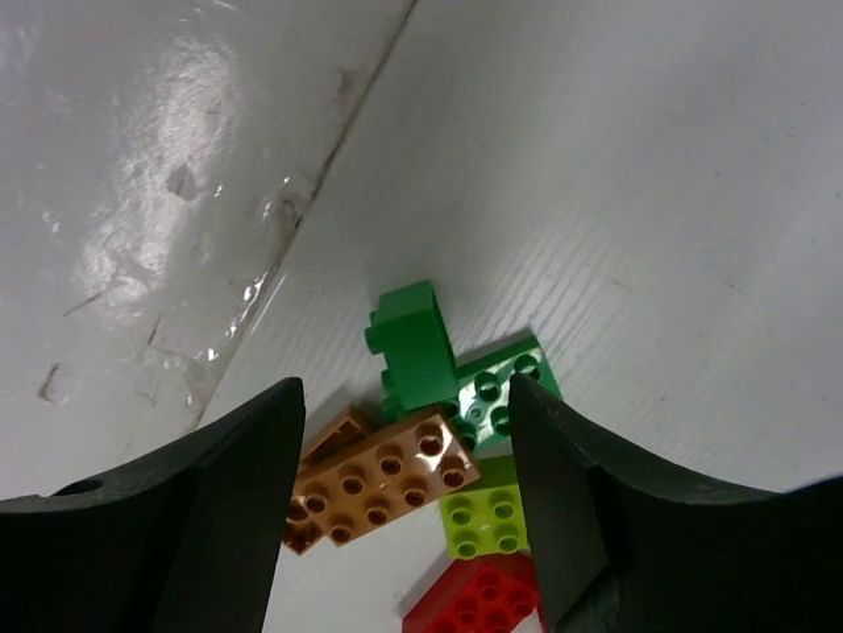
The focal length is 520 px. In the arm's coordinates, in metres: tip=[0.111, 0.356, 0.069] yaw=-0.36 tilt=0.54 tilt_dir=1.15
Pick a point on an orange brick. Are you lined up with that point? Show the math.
Orange brick: pixel (414, 462)
Going straight down, the gripper lands at: (405, 364)
Offset right in the picture ≈ 0.002 m
Offset up in the picture ≈ -0.042 m
Picture right, in the arm's axes = (cos(yaw), sin(yaw)) = (cos(-0.36), sin(-0.36)) = (0.936, -0.352)
Picture up, in the arm's axes = (-sin(yaw), cos(yaw)) = (0.352, 0.936)
Move = offset right · picture right + offset up · picture up = 0.002 · (0.936, -0.352) + (-0.042) · (0.352, 0.936) = (-0.013, -0.040) m
Target = tip + move = (0.111, 0.356) + (-0.013, -0.040) = (0.098, 0.316) m
Length of the move = √((-0.013)² + (-0.040)²) = 0.042 m
Lined up (within 0.02 m)? 0.042 ≥ 0.02, so no
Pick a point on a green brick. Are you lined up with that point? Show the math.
Green brick: pixel (408, 332)
Going straight down, the gripper lands at: (405, 364)
Offset right in the picture ≈ 0.002 m
Offset up in the picture ≈ 0.010 m
Picture right, in the arm's axes = (cos(yaw), sin(yaw)) = (cos(-0.36), sin(-0.36)) = (0.936, -0.352)
Picture up, in the arm's axes = (-sin(yaw), cos(yaw)) = (0.352, 0.936)
Move = offset right · picture right + offset up · picture up = 0.002 · (0.936, -0.352) + 0.010 · (0.352, 0.936) = (0.005, 0.009) m
Target = tip + move = (0.111, 0.356) + (0.005, 0.009) = (0.116, 0.365) m
Length of the move = √(0.005² + 0.009²) = 0.010 m
Lined up (within 0.02 m)? 0.010 < 0.02, so yes
